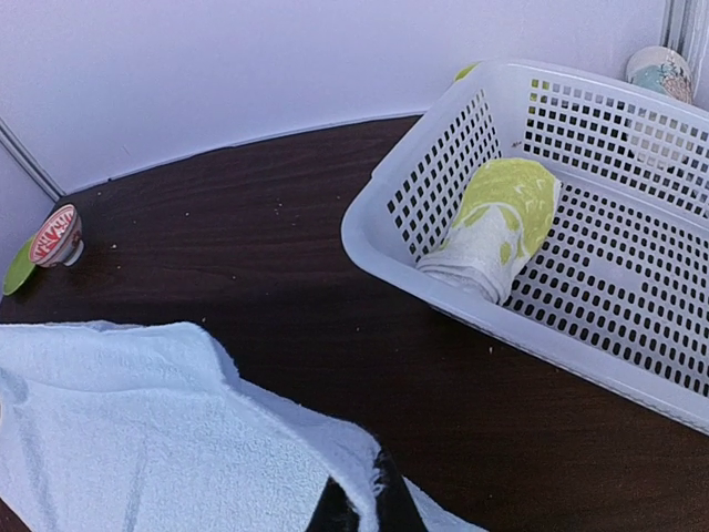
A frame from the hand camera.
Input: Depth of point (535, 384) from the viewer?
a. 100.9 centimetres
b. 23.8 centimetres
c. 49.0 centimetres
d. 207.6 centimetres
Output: b
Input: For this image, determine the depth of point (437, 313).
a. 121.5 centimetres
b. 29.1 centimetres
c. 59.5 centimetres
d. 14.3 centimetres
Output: b
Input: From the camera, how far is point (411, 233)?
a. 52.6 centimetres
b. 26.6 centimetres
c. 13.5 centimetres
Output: b
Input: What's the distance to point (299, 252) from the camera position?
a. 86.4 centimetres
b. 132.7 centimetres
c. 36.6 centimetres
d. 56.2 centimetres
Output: c
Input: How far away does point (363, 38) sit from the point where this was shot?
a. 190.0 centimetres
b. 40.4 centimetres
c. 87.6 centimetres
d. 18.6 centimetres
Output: b
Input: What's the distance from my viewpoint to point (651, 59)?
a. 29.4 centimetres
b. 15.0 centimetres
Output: a
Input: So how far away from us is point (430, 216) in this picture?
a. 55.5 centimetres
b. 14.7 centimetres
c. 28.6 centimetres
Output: c
